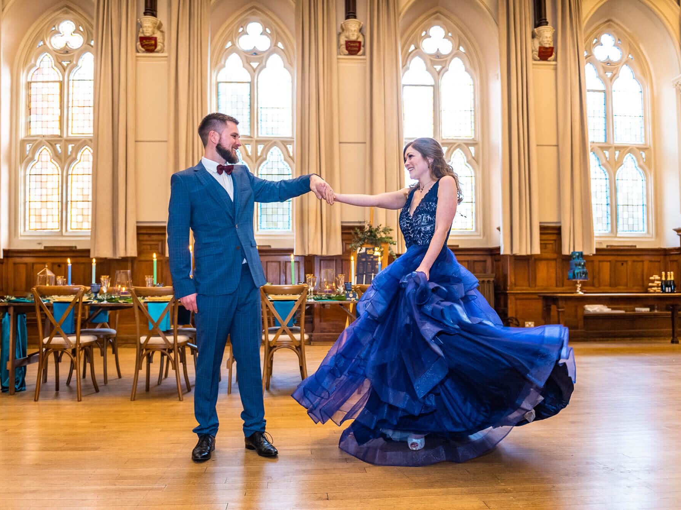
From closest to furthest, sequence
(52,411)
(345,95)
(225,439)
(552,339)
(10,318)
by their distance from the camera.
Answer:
(552,339)
(225,439)
(52,411)
(10,318)
(345,95)

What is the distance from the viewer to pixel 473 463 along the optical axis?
2671 millimetres

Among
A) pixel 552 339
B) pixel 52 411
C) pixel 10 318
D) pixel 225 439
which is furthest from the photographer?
pixel 10 318

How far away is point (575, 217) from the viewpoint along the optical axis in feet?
27.8

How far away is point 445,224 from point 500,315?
6.07m

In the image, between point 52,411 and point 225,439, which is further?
point 52,411

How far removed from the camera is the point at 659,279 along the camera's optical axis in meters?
8.73

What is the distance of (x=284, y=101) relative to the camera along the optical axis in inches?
354

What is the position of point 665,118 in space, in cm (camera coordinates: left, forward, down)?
(-568, 947, -238)

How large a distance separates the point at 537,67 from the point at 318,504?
8325 millimetres

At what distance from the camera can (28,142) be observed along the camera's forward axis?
871 centimetres

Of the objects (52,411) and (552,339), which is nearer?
(552,339)

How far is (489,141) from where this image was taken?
9.08 metres

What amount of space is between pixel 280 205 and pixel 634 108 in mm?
6536

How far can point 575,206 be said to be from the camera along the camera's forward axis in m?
8.46

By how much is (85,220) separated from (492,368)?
7930 mm

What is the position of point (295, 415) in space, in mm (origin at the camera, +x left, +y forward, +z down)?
(317, 3776, 1137)

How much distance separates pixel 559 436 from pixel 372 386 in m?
1.31

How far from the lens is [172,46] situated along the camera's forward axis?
8.07 m

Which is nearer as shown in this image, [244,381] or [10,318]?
[244,381]

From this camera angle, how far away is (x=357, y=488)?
235cm

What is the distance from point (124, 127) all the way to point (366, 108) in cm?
368

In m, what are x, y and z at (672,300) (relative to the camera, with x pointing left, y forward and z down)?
(-4.81, 7.85, 0.65)
